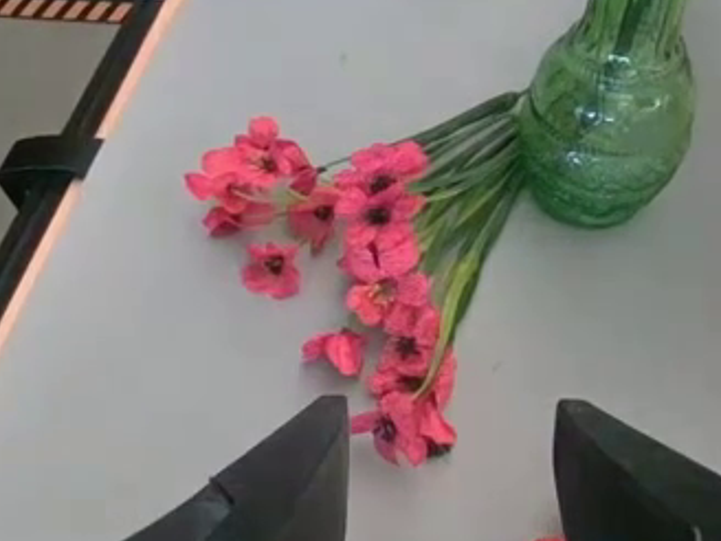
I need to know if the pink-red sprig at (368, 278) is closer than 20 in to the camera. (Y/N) Y
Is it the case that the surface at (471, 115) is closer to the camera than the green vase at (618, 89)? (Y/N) N
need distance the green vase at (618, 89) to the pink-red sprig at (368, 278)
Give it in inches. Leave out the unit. 4.9
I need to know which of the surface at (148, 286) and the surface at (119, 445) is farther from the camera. surface at (148, 286)
